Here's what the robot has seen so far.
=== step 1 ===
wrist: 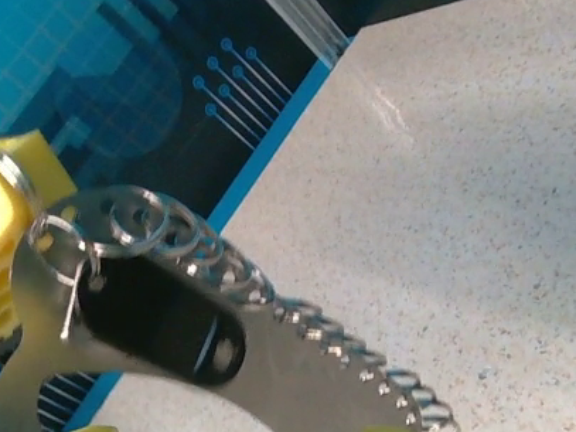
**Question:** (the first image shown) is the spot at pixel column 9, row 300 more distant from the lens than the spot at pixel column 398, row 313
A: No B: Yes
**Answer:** A

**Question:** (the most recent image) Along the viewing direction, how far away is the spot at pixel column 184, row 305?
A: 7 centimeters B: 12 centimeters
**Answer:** B

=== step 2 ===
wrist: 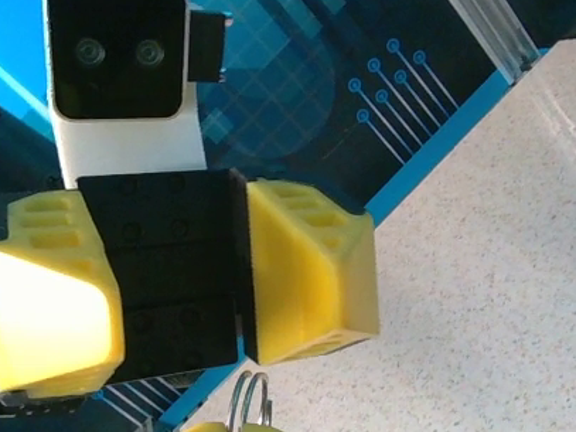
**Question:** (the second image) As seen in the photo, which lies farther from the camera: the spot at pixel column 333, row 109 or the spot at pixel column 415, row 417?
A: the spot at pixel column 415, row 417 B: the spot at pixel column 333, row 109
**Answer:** B

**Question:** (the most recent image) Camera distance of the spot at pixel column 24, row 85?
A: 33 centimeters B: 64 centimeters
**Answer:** B

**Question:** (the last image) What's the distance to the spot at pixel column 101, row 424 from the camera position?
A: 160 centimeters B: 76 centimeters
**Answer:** B

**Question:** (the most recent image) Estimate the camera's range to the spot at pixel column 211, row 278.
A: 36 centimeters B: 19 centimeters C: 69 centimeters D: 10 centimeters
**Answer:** B

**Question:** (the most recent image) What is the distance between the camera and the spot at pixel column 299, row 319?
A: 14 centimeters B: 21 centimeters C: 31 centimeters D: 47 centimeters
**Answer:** A

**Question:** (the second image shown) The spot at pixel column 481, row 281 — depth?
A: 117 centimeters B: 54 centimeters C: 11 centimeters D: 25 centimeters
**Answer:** B

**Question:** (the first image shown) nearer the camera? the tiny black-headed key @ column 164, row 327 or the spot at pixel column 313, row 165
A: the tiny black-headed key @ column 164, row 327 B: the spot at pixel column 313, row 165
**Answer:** A

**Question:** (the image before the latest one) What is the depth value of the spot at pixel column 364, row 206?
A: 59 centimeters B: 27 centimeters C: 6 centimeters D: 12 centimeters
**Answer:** A

